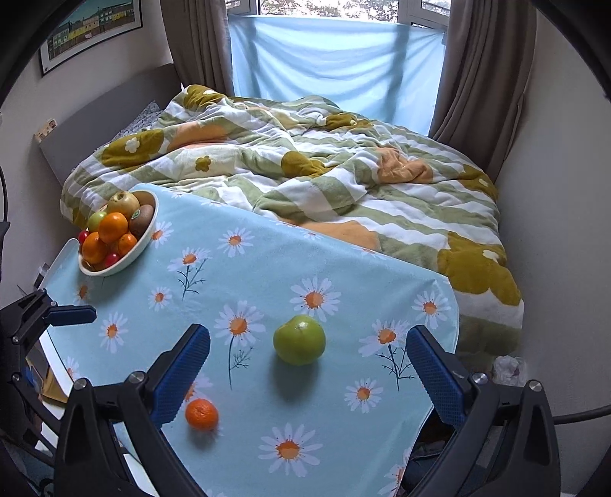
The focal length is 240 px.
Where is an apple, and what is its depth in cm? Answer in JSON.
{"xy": [299, 339], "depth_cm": 21.0}
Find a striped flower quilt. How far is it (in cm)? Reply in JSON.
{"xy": [306, 180], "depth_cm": 59.4}
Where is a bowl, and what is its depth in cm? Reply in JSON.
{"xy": [126, 252], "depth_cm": 29.4}
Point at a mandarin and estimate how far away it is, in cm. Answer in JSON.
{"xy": [201, 414], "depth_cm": 17.9}
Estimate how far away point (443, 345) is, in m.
0.231
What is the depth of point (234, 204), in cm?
60.8
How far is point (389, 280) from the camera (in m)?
0.300
